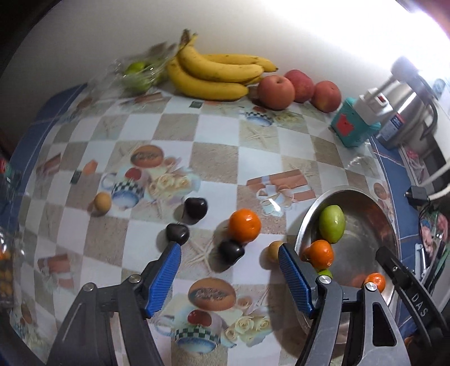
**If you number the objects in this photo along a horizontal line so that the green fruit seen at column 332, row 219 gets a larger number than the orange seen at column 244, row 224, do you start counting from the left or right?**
left

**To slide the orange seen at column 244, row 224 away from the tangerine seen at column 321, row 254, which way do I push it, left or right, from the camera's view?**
left

